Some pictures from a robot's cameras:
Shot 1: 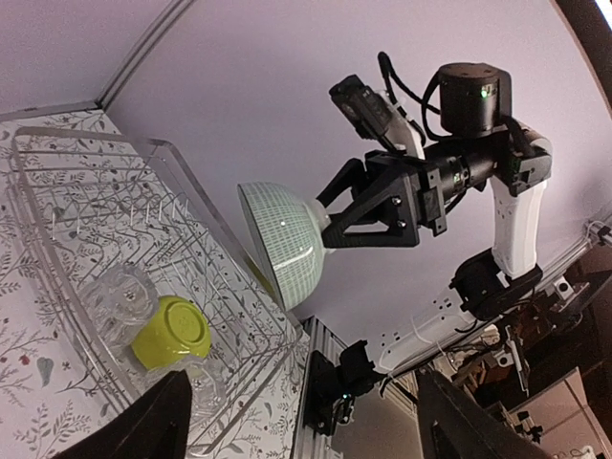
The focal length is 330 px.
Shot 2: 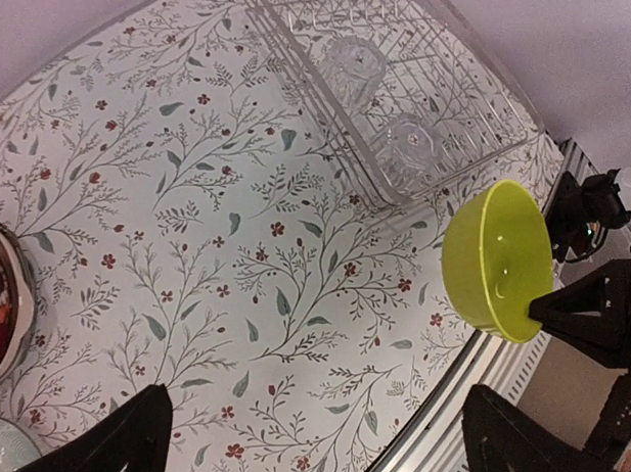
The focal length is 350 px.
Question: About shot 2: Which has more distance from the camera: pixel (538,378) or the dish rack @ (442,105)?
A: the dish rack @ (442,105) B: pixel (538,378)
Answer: A: the dish rack @ (442,105)

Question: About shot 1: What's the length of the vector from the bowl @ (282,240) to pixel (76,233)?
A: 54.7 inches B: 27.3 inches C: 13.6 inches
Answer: C: 13.6 inches

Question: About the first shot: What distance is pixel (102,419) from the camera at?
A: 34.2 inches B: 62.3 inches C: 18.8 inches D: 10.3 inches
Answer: D: 10.3 inches

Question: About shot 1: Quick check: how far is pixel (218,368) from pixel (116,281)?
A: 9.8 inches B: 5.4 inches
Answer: A: 9.8 inches

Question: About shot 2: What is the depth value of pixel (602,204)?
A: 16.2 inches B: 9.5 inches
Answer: A: 16.2 inches

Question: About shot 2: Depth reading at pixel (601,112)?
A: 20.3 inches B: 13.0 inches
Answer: A: 20.3 inches

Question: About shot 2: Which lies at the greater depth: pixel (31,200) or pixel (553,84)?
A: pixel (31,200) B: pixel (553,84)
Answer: B: pixel (553,84)

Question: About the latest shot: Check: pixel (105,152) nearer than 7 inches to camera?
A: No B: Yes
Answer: A: No

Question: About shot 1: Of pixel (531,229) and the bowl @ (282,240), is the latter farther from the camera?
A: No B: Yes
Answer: A: No

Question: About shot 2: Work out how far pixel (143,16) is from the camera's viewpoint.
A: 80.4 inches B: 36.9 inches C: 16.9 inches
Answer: C: 16.9 inches

